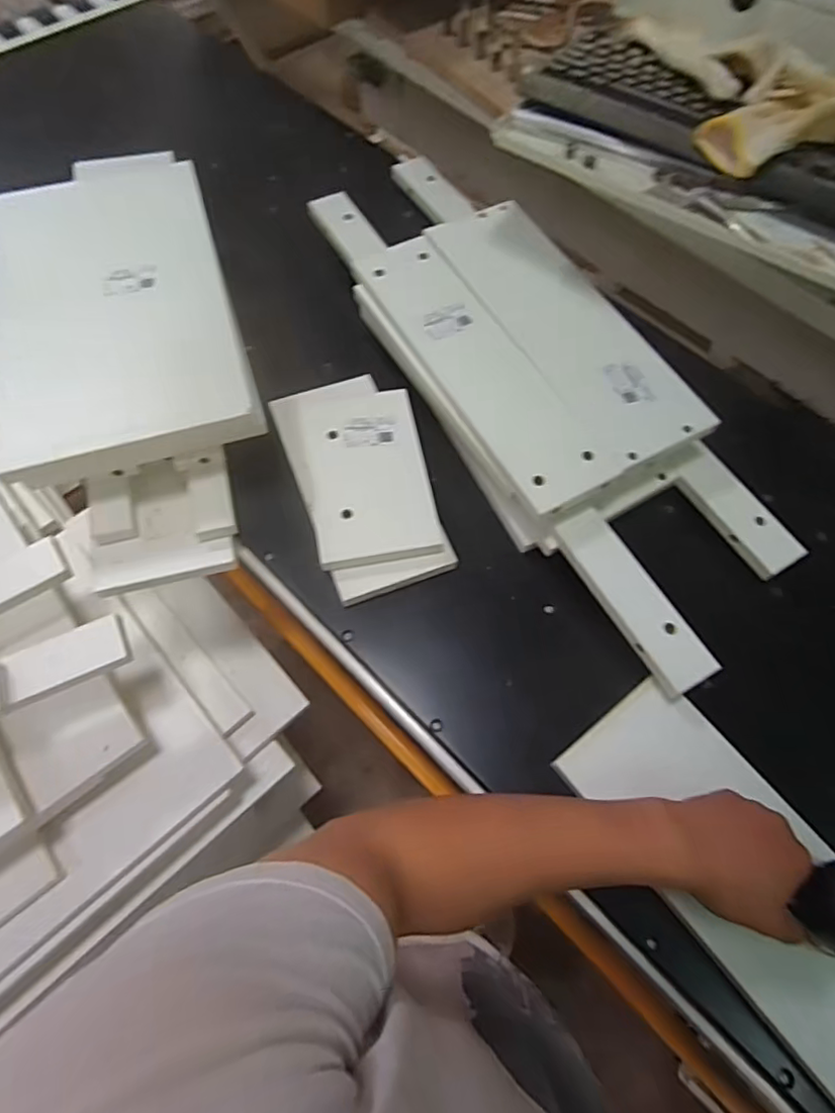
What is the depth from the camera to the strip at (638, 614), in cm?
57.4
